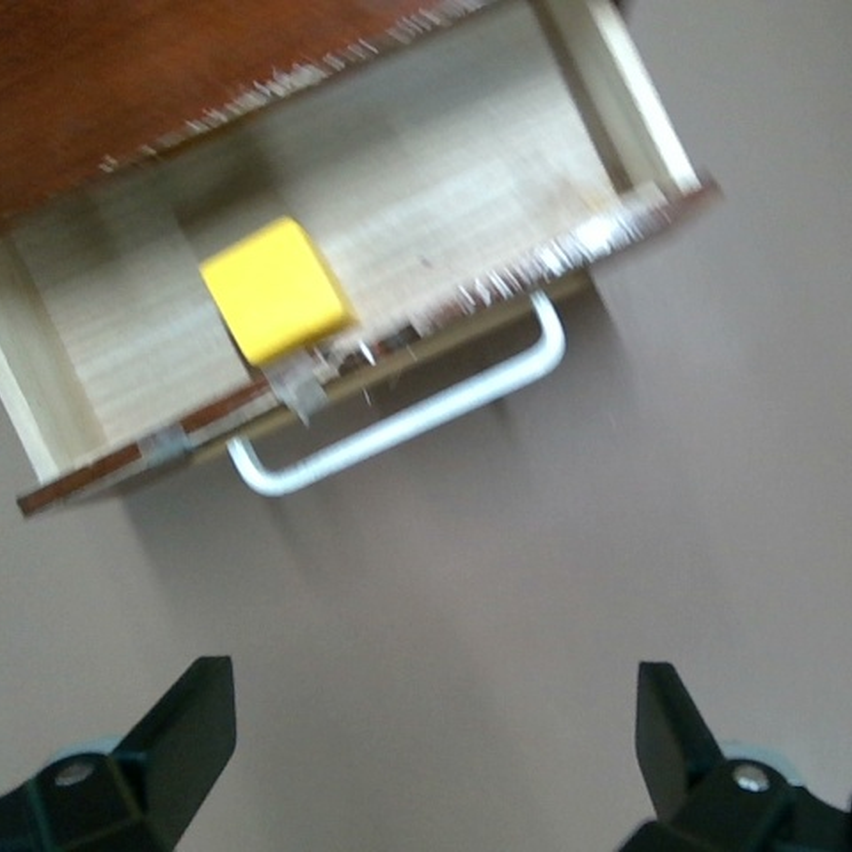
Packing a shelf left to right in the order shown in the photo, does the yellow block at pixel (276, 291) go in before or after the white handle?
before
Tap the yellow block at pixel (276, 291) on its side nearest the white handle. Does it scoot right or left as the camera sees it?
left
